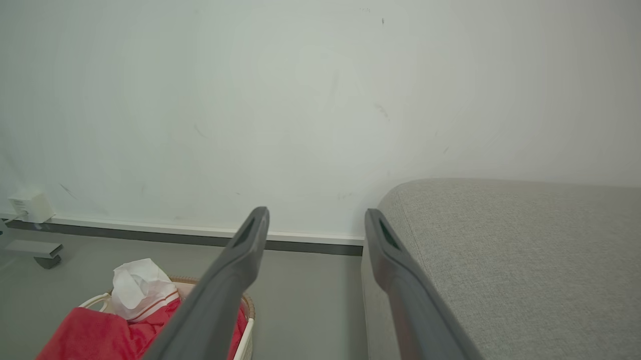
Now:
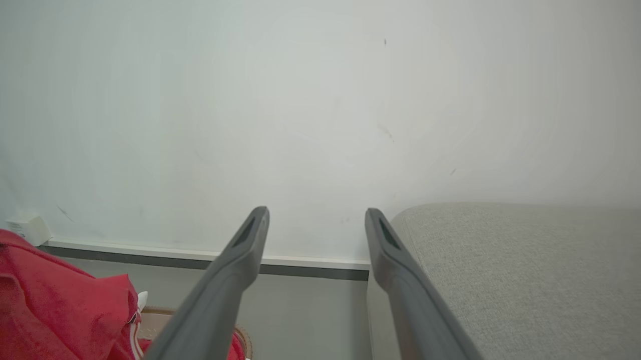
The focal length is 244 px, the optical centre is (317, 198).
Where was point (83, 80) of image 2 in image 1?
[85, 57]
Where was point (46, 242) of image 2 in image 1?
[49, 219]
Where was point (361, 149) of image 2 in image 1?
[357, 128]
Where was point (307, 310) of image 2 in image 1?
[305, 282]
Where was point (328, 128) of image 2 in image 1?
[326, 107]
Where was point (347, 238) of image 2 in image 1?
[343, 215]
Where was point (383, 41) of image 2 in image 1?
[380, 20]
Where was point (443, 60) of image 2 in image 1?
[438, 41]
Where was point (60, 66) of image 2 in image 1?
[62, 42]
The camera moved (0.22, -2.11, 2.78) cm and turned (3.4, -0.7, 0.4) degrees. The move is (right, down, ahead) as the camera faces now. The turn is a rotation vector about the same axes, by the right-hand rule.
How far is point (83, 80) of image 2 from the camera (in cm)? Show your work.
Same point in image 1: (85, 57)
Lens distortion: too large to triangulate
Depth ≈ 51.3 cm
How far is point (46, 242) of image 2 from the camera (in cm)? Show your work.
Same point in image 1: (49, 219)
Lens distortion: too large to triangulate
Depth ≈ 74.2 cm
